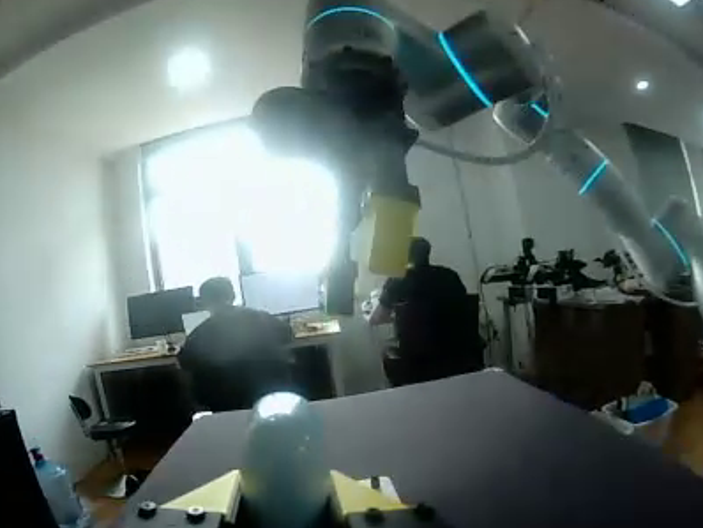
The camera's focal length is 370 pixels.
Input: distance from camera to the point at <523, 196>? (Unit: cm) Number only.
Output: 267.9
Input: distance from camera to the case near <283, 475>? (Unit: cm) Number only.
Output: 8.2
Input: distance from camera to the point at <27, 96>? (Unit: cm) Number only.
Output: 150.2
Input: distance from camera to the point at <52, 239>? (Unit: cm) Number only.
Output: 186.6
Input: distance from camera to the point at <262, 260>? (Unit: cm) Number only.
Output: 282.4
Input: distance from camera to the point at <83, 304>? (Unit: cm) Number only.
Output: 210.7
